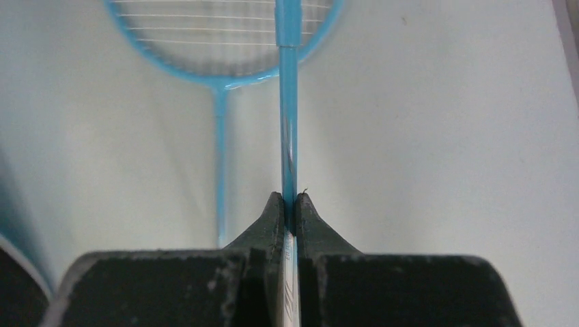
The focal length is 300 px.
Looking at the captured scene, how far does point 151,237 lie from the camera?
0.263 metres

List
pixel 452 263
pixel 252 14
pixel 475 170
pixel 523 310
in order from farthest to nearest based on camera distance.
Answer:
pixel 523 310
pixel 475 170
pixel 252 14
pixel 452 263

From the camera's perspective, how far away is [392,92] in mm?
236

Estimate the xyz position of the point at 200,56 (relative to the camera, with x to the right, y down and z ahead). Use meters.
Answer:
(-0.072, -0.085, 0.231)

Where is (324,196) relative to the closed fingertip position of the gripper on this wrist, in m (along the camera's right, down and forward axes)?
(0.029, 0.010, 0.103)

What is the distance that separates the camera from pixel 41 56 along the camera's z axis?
23.6cm

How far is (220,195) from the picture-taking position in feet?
0.833

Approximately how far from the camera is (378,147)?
244 millimetres

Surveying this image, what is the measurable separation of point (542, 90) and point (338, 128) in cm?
16.6

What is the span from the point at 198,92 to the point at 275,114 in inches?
2.56

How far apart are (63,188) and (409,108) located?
305 mm

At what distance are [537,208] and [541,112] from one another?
83mm

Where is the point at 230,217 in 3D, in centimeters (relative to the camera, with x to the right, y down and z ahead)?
(-5.4, 4.7, 25.8)

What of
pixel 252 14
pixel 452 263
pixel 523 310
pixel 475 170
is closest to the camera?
pixel 452 263

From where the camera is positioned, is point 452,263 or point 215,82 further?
point 215,82

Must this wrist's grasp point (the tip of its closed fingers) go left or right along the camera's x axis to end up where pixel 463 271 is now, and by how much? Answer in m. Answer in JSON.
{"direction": "right", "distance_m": 0.020}

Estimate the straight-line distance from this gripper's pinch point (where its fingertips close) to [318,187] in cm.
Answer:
10.5

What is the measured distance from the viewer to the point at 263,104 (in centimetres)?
23.9

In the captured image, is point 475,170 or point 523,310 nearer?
point 475,170

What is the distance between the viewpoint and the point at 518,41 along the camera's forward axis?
0.227m

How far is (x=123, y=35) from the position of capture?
231 mm

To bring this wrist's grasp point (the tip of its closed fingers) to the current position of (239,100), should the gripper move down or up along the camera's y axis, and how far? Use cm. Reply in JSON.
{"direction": "up", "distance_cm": 6.9}

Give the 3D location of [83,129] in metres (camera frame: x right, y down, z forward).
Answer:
(-0.176, -0.029, 0.246)

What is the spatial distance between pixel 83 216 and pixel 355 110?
0.256m

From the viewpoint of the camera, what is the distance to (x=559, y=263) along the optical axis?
0.260 m

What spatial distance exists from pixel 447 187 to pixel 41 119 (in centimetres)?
34.9
